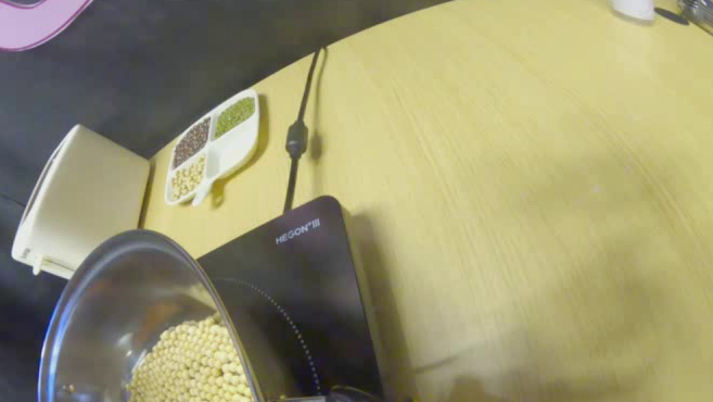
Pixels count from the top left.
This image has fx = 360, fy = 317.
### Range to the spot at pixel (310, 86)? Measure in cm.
Close to 39.9 cm.

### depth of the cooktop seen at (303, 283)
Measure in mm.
That's 196 mm.

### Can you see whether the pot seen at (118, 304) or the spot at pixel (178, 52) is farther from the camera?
The more distant is the spot at pixel (178, 52).

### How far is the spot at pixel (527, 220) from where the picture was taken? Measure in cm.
It's 20.9 cm away.

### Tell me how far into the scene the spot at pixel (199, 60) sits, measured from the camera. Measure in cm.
I'd estimate 40.7 cm.

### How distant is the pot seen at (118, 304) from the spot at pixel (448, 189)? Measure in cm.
Roughly 26.8 cm.

